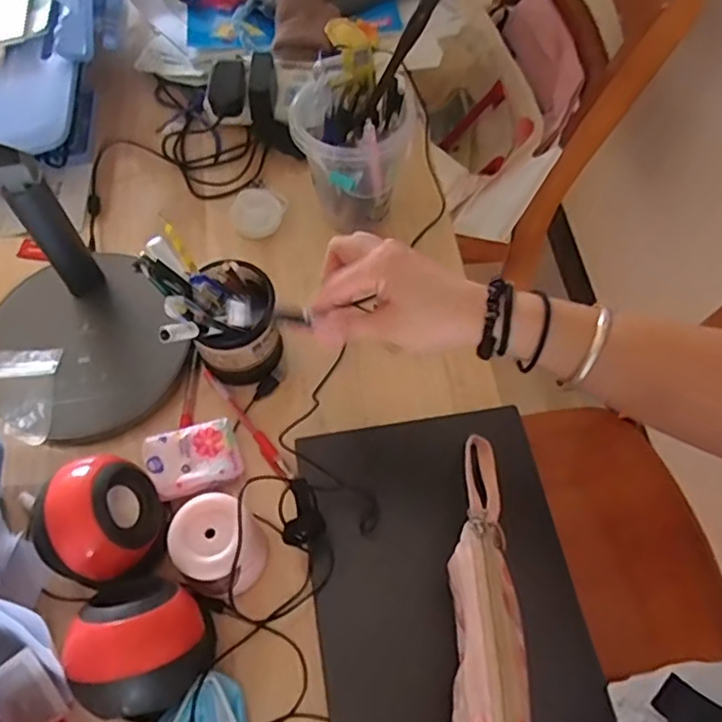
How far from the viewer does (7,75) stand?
2.550 feet

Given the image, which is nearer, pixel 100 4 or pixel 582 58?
pixel 100 4

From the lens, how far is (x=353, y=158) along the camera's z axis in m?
0.60

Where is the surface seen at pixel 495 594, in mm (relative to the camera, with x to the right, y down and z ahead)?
(89, 154, 425)

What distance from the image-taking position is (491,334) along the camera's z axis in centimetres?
39.7

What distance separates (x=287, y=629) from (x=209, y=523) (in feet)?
0.39

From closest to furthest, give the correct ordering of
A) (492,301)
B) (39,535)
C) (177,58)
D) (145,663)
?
1. (492,301)
2. (145,663)
3. (39,535)
4. (177,58)

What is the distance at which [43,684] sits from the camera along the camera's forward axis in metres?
0.48

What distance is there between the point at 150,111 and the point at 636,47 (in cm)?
67.4

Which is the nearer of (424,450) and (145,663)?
(145,663)

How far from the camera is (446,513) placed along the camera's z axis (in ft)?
2.01

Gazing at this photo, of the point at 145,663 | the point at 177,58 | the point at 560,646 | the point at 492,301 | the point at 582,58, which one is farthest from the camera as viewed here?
the point at 582,58

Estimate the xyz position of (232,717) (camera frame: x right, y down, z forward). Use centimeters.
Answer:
(-9.7, 26.9, 48.3)

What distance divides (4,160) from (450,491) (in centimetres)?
48.3

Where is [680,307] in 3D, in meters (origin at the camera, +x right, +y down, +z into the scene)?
(0.556, -0.093, 1.106)

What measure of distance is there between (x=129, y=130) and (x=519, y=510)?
68.3 cm

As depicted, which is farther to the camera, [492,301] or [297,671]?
[297,671]

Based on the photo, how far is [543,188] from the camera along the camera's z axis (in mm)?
1050

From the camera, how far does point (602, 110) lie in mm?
916

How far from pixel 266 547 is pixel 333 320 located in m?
0.24

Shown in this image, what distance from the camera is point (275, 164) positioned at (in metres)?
0.79

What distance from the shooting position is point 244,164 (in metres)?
0.78

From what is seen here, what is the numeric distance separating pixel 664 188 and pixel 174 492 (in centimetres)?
95.5
